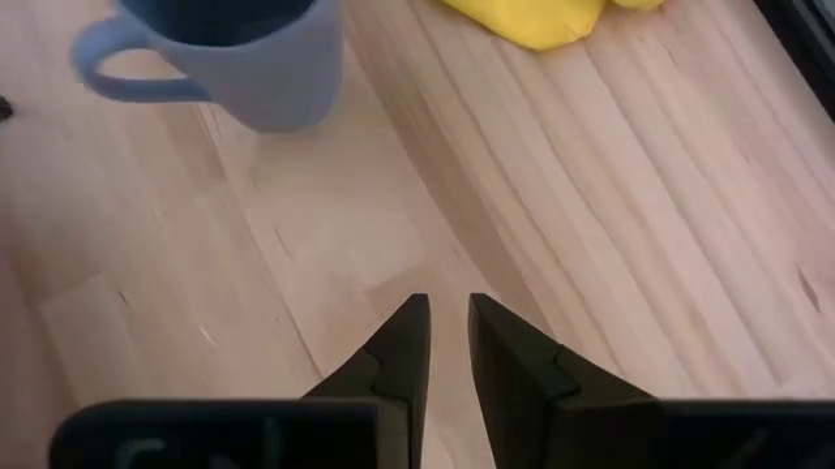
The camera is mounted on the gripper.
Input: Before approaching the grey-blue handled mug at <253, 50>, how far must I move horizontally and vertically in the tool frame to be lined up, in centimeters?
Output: In gripper coordinates, pointing the fingers straight at the grey-blue handled mug at <253, 50> calls for a shift of 7.2 centimeters left and 6.6 centimeters up.
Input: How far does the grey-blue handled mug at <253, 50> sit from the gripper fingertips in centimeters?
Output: The fingertips are 12.6 centimeters from the grey-blue handled mug at <253, 50>.
